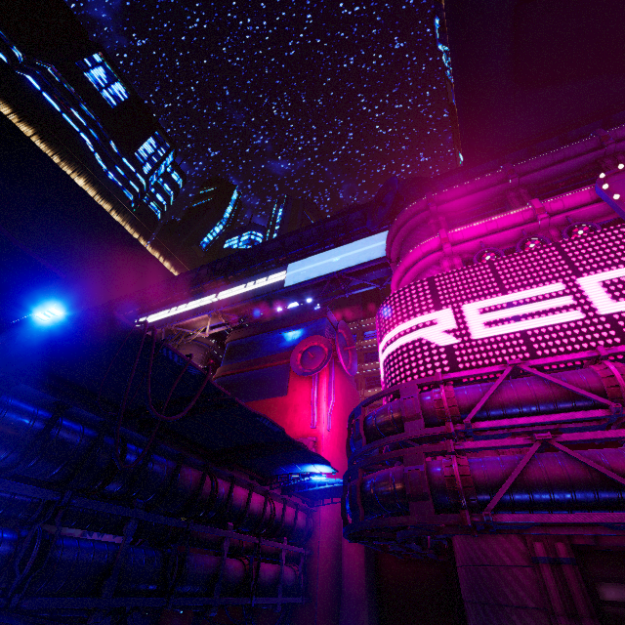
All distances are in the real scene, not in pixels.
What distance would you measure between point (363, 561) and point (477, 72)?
57311 mm

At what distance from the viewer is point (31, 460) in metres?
8.62

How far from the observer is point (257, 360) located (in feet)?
107

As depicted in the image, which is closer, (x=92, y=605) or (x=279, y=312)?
(x=92, y=605)

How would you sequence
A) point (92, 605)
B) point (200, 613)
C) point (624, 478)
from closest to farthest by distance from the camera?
point (624, 478) → point (92, 605) → point (200, 613)

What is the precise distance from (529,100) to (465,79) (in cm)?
934

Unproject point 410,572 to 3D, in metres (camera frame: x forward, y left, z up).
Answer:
(21.39, -6.72, -17.81)

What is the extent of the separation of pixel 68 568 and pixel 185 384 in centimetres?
587

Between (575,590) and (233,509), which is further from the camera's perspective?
(233,509)

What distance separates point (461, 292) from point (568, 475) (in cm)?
890

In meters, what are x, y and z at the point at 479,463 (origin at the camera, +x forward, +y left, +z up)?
(9.59, -5.11, -4.63)

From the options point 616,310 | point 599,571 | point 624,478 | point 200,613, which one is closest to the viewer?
point 624,478

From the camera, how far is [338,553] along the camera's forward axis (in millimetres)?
21641

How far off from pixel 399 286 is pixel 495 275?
710 centimetres

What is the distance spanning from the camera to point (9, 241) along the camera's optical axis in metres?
5.32

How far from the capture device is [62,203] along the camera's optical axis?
69.7 m

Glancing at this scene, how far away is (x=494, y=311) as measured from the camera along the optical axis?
14133mm

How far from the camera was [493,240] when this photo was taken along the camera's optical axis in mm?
18469

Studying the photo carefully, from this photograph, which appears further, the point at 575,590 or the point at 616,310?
the point at 616,310

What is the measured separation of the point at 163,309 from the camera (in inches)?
1763

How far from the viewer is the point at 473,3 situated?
37844 millimetres

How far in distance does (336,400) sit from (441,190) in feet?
62.7

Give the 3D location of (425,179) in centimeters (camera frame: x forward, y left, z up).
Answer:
(2603, -940, 1110)
